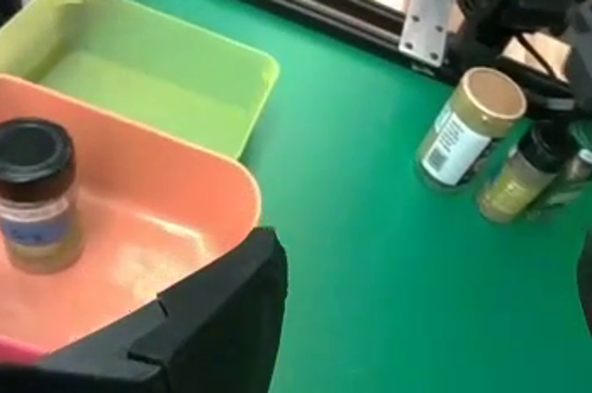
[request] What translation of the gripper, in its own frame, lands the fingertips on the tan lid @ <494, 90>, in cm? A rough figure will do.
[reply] right by 8, down by 4, forward by 35
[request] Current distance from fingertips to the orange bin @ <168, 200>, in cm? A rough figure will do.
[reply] 33
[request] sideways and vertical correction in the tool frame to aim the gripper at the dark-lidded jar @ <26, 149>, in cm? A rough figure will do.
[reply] left by 20, down by 4
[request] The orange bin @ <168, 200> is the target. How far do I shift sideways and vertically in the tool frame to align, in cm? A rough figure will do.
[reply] left by 16, down by 11
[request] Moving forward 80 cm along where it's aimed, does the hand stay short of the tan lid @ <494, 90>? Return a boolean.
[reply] False
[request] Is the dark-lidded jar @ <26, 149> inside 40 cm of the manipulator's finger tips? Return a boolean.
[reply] True
